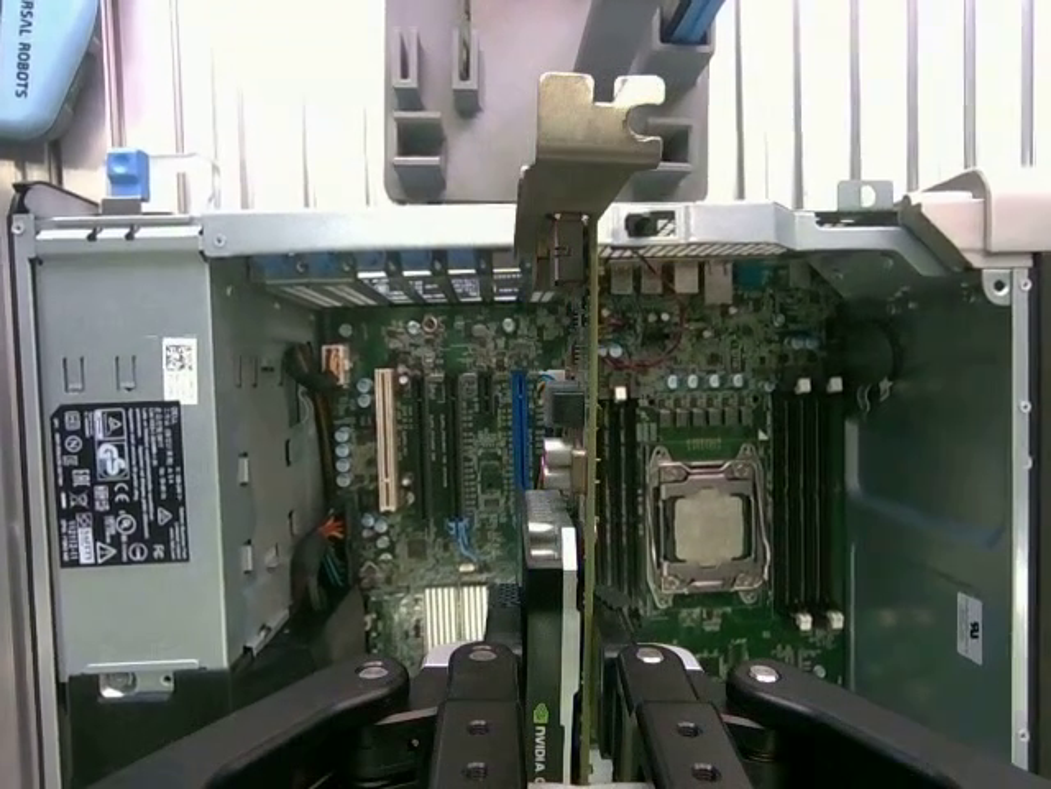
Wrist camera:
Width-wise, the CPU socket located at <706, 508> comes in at 8 cm.
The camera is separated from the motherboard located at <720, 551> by 40 cm.
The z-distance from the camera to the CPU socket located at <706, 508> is 40 cm.
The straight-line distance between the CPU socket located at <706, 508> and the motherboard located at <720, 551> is 3 cm.
